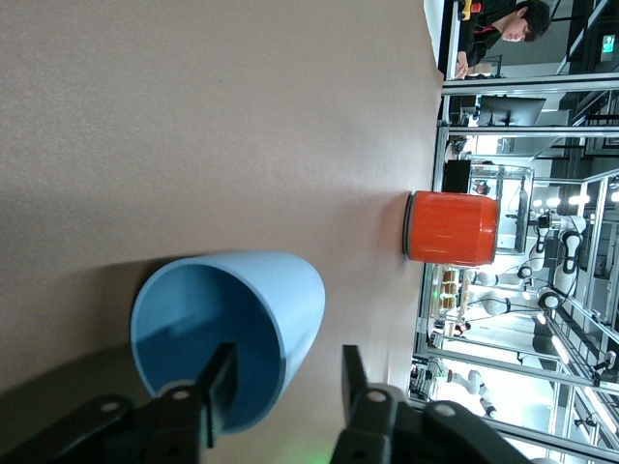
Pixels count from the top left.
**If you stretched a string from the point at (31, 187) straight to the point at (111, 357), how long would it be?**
around 8.0 centimetres

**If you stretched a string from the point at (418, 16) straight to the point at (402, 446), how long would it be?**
around 90.1 centimetres

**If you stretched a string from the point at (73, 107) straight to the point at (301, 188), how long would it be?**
around 21.2 centimetres

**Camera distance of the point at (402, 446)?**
around 10.5 centimetres

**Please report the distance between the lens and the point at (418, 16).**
around 80.3 centimetres

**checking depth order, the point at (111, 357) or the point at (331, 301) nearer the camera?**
the point at (111, 357)

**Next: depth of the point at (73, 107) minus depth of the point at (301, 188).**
around -19.6 centimetres

